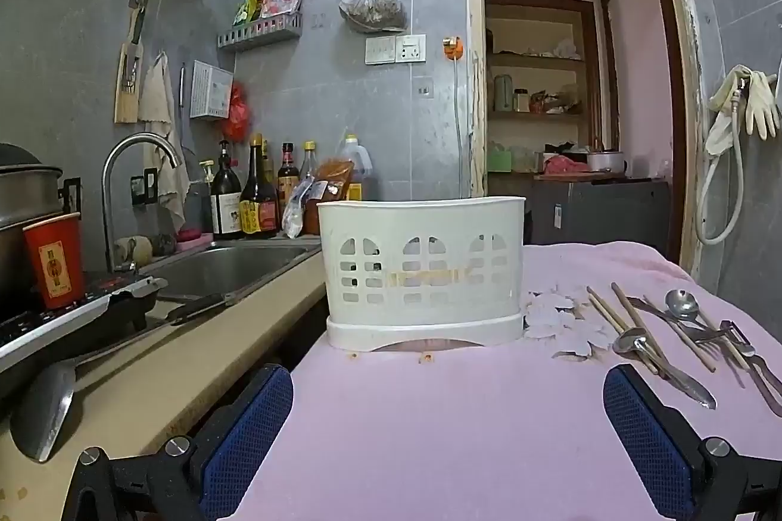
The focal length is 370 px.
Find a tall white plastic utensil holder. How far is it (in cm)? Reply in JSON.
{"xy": [408, 270], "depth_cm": 30.1}
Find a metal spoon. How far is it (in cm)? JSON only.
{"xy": [630, 342], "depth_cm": 30.0}
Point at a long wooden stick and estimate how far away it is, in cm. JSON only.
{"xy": [706, 361], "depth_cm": 25.6}
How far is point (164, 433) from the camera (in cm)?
16.7
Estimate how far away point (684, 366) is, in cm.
25.7
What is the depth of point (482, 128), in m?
0.949
